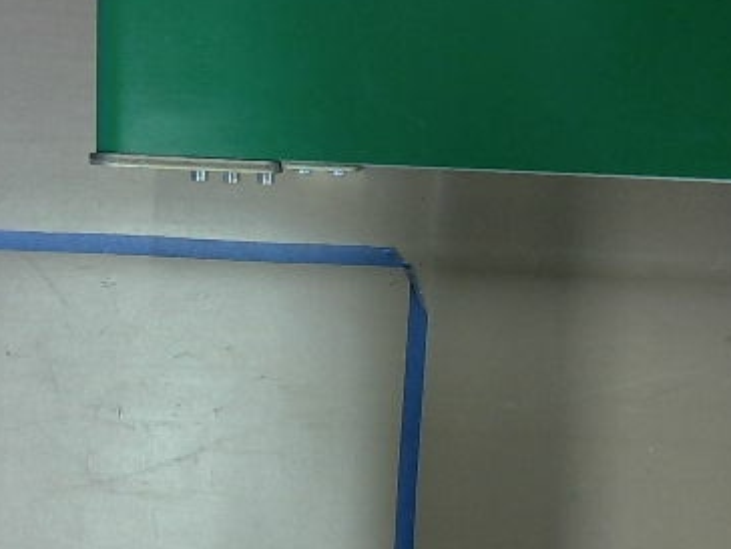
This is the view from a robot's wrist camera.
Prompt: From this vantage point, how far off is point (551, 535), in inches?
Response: 19.6 inches.

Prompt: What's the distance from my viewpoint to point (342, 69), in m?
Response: I'd say 0.390 metres.

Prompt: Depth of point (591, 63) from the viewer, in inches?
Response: It's about 15.4 inches away.

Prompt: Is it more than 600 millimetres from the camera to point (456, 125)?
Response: no

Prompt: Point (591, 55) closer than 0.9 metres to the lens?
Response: yes

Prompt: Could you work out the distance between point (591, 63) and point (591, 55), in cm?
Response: It comes to 0.3 centimetres.

